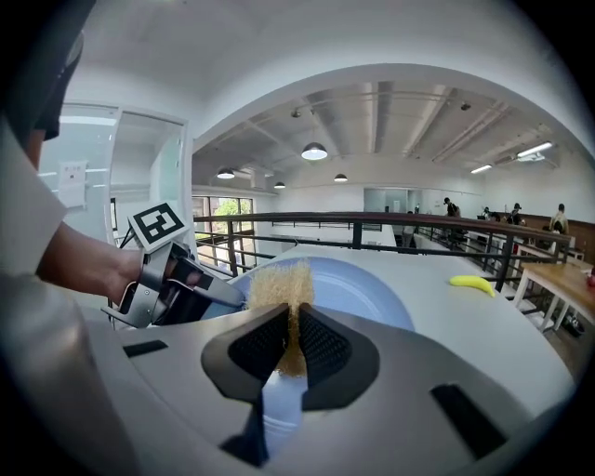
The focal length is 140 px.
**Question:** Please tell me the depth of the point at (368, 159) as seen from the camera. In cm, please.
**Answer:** 541.8

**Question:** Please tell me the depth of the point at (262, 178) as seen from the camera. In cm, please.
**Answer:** 525.1

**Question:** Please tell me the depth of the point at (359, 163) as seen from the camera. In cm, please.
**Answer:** 561.1

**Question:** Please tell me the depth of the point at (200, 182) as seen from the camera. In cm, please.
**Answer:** 445.0

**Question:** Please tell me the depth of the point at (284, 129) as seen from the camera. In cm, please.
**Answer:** 378.7

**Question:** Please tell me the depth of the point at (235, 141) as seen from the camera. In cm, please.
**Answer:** 412.3

